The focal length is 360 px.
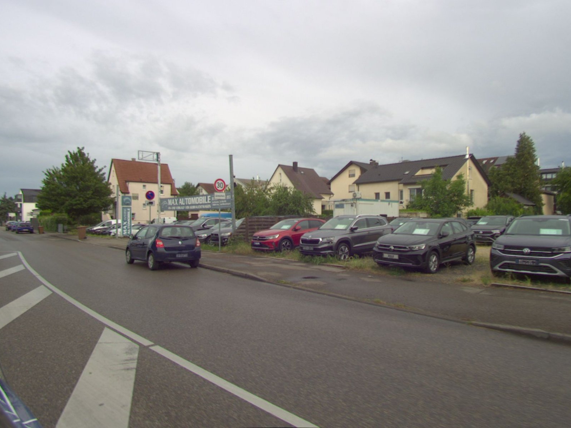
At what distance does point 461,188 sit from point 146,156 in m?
25.7

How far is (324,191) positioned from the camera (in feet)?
183

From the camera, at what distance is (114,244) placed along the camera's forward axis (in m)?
24.7

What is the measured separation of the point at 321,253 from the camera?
475 inches

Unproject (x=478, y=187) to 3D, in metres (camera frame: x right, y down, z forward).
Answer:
(23.72, -3.13, 43.94)

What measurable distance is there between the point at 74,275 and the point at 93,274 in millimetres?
487

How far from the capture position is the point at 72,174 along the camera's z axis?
36898 mm

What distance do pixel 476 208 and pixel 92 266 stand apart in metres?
36.3

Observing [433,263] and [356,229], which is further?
[356,229]

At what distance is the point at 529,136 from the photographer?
52.7 meters

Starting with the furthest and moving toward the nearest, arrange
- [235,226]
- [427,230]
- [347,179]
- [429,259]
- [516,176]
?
[347,179]
[516,176]
[235,226]
[427,230]
[429,259]

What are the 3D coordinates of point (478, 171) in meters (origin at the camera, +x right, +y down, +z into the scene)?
(23.68, -5.11, 43.93)

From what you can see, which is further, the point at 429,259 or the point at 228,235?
the point at 228,235

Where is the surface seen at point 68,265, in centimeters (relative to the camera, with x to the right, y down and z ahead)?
(-745, 174, 1220)

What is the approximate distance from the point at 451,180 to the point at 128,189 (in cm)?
4354

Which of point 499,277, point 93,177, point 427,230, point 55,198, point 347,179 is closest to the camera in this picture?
point 499,277

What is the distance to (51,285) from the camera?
27.1 feet

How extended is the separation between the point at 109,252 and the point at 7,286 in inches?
406

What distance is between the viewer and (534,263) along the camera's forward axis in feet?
26.9

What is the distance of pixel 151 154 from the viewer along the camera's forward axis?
2316 cm

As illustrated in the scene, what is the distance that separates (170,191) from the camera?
57740mm

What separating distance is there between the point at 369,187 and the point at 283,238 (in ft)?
112

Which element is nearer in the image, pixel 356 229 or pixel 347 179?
pixel 356 229
